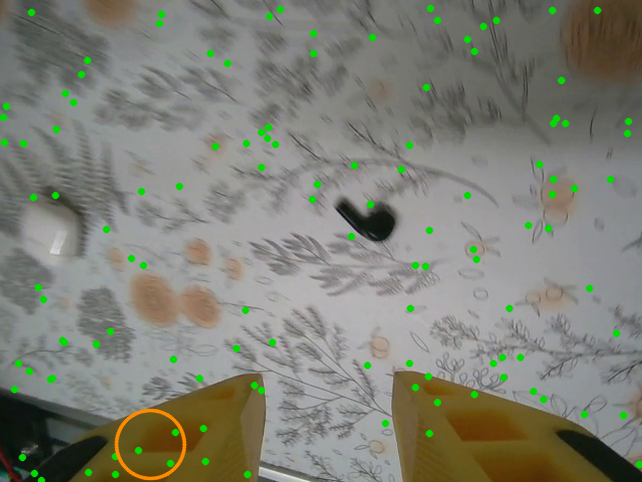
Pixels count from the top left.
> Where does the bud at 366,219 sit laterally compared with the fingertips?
2.2 cm to the right
